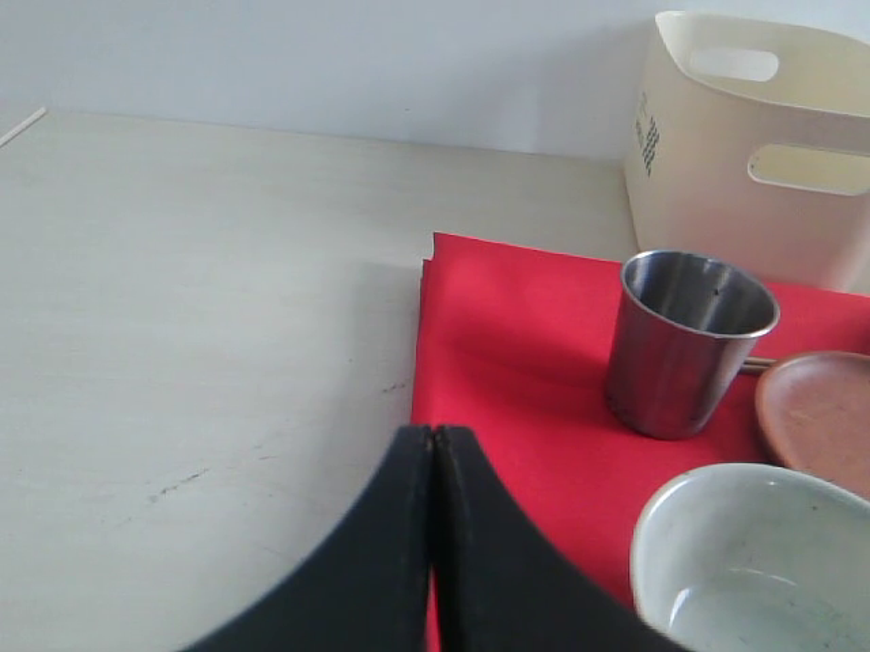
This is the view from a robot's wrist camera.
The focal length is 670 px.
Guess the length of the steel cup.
Probably 9.8 cm.
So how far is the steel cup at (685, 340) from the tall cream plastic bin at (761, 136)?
The distance is about 18.2 cm.
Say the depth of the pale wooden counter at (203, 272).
Approximately 46.9 cm.
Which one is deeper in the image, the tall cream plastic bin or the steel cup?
The tall cream plastic bin is deeper.
